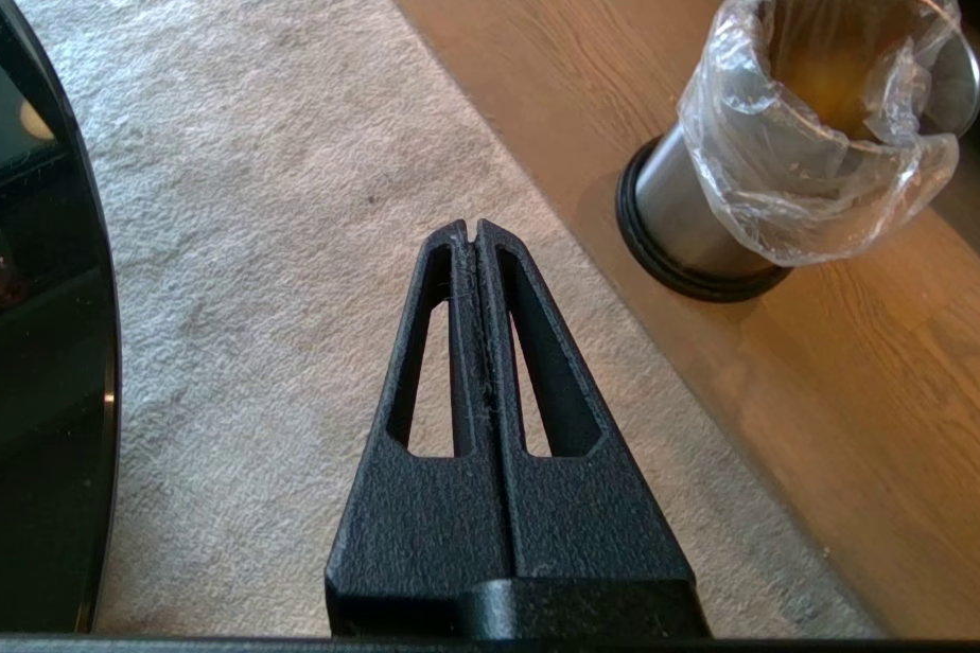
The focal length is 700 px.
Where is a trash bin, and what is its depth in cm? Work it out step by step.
Location: (805, 156)
Edges: (695, 71), (924, 205)
Apparent size = sqrt((924 - 695)^2 + (205 - 71)^2) = 265 px
True size ≈ 20.2 cm
Depth = focal length * true size / apparent size = 700 * 20.2 / 265 = 53.4 cm
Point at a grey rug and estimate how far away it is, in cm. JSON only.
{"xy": [291, 142], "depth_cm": 85.6}
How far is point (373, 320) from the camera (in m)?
0.775
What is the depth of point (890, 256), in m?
0.833
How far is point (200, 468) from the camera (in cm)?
71.1
